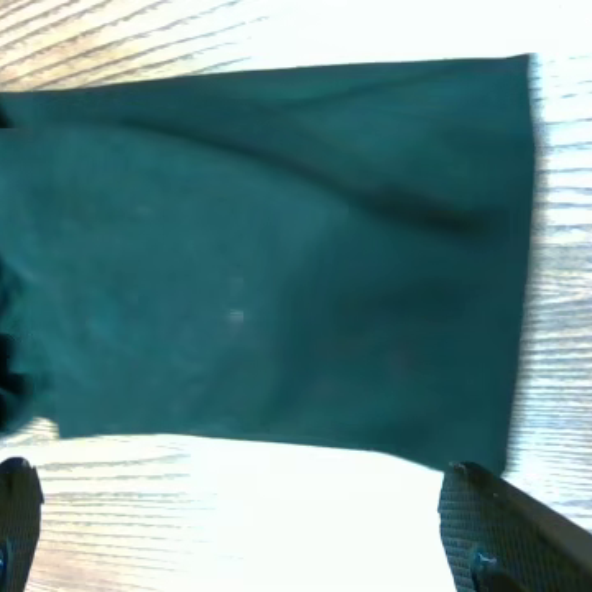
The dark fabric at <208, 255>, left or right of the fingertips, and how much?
0.6 in left, approximately.
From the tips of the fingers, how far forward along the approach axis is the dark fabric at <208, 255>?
Approximately 6.4 in.
